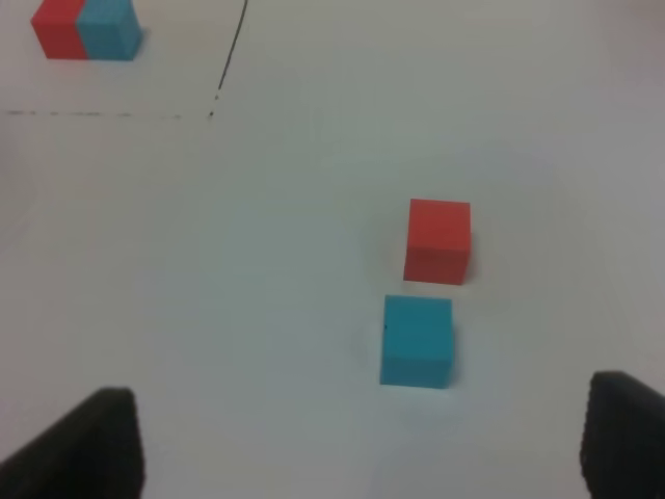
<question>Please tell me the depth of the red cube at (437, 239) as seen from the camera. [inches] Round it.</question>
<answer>Somewhere near 15in.</answer>
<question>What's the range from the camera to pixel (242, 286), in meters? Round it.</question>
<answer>Looks like 0.42m.</answer>
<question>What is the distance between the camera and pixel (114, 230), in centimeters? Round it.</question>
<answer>45cm, roughly.</answer>
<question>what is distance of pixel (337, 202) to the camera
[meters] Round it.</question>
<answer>Roughly 0.46m.</answer>
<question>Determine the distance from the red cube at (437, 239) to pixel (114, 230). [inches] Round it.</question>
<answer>~9in</answer>
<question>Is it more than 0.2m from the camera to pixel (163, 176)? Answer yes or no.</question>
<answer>yes</answer>
